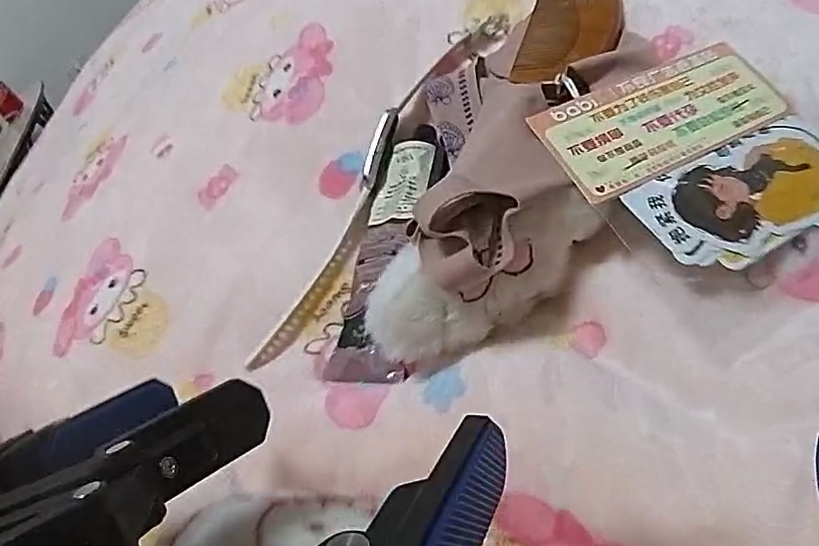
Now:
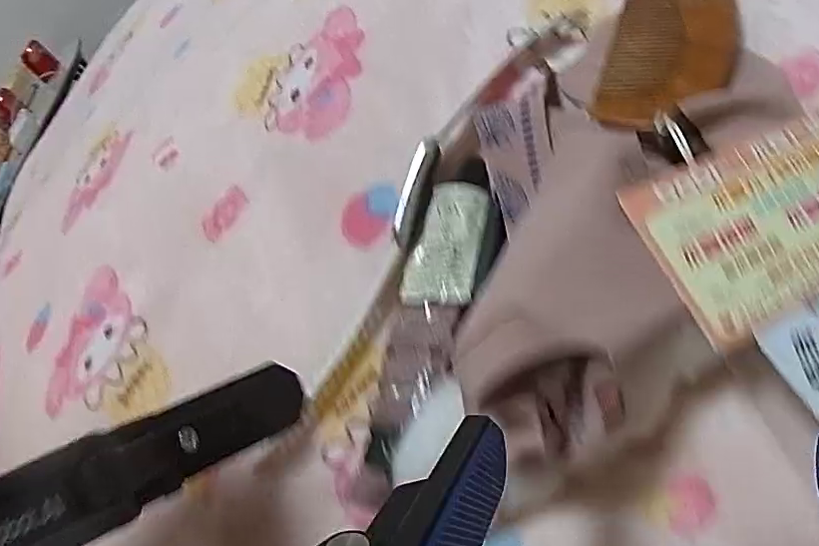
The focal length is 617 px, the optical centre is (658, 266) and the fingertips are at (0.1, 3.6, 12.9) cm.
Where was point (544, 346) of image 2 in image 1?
[473, 192]
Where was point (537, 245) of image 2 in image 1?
[469, 153]
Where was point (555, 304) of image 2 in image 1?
[480, 176]
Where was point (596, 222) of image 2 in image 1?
[510, 135]
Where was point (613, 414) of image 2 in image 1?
[524, 259]
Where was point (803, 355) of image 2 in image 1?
[656, 210]
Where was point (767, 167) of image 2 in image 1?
[631, 96]
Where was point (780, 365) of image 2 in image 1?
[639, 215]
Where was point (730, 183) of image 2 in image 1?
[604, 107]
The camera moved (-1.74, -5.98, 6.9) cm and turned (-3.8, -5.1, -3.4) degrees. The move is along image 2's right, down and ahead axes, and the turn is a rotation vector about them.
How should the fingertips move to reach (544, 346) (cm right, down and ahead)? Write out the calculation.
Match in image 1: (473, 192)
Lens distortion: small
With the camera's turn undone = (473, 192) rotated by (3.8, 5.1, 3.4) degrees = (536, 143)
Disparity in y = 143 − 346 = -203 px
Pixels from centre = 143 − 266 = -123 px
Depth = (focal length × move down − pixels from centre × move ahead) / disparity = (617 × (-5.98) − (-123) × 6.9) / (-203) = (-3689.66 − (-848.7)) / (-203) = -2840.96 / (-203) = 14.0 cm
Right of the camera = (x − centre x) × depth / focal length = (544 − 658) × 14.0 / 617 = -2.6 cm
Down from the camera = (y − centre y) × depth / focal length = (346 − 266) × 14.0 / 617 = 1.8 cm
From the fingertips = (right, down, depth) − fingertips = (-2.6, 1.8, 14.0) − (0.1, 3.6, 12.9) = (-2.7, -1.8, 1.1) cm
Would closing now pinch that exact spot? no
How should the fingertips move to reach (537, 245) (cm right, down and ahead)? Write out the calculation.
Match in image 1: (469, 153)
Lens distortion: small
With the camera's turn undone = (469, 153) rotated by (3.8, 5.1, 3.4) degrees = (533, 104)
Disparity in y = 104 − 245 = -141 px
Pixels from centre = 104 − 266 = -162 px
Depth = (focal length × move down − pixels from centre × move ahead) / disparity = (617 × (-5.98) − (-162) × 6.9) / (-141) = (-3689.66 − (-1117.8)) / (-141) = -2571.86 / (-141) = 18.2 cm
Right of the camera = (x − centre x) × depth / focal length = (537 − 658) × 18.2 / 617 = -3.6 cm
Down from the camera = (y − centre y) × depth / focal length = (245 − 266) × 18.2 / 617 = -0.6 cm
From the fingertips = (right, down, depth) − fingertips = (-3.6, -0.6, 18.2) − (0.1, 3.6, 12.9) = (-3.7, -4.2, 5.3) cm
Would closing now pinch that exact spot? no
